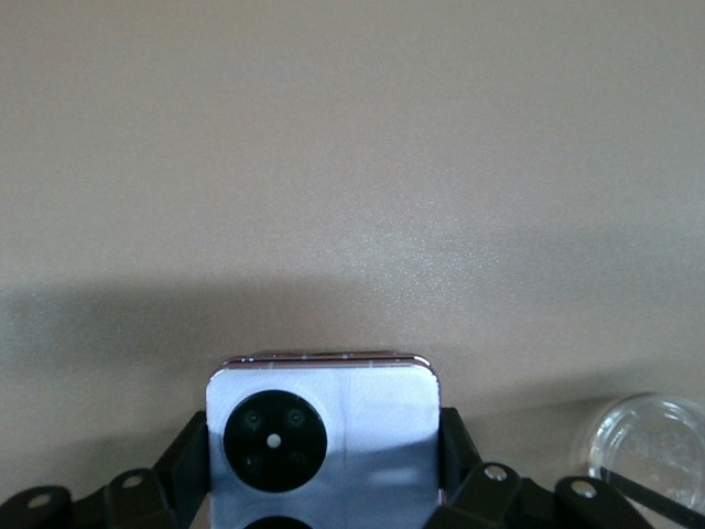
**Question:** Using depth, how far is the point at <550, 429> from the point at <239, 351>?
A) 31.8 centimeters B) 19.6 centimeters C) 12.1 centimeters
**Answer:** C) 12.1 centimeters

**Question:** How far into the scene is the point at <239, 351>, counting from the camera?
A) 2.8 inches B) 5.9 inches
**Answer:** B) 5.9 inches

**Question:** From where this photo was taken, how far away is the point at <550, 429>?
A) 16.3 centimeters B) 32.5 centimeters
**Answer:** A) 16.3 centimeters

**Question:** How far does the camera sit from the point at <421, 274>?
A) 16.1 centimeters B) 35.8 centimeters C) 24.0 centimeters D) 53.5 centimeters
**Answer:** A) 16.1 centimeters

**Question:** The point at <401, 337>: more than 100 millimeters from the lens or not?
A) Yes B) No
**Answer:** A) Yes

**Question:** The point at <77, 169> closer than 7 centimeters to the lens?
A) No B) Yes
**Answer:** A) No

